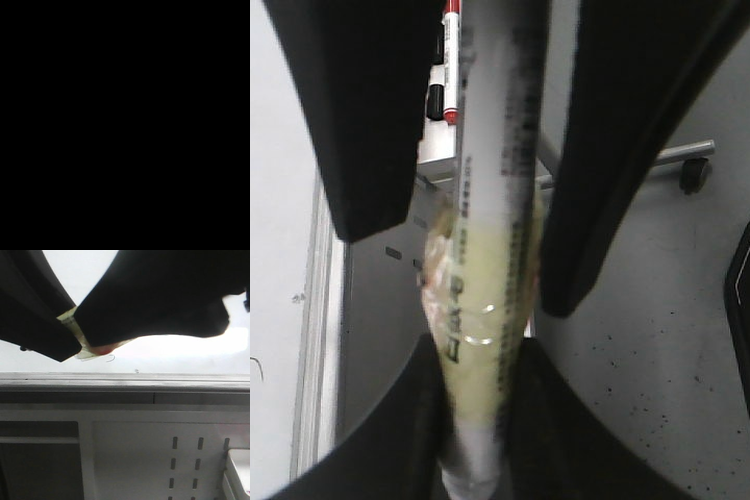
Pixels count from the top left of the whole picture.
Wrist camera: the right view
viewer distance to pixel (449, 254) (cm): 11
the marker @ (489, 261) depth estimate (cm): 11
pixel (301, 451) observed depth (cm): 24
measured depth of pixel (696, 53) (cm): 7
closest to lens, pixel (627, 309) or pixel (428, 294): pixel (428, 294)
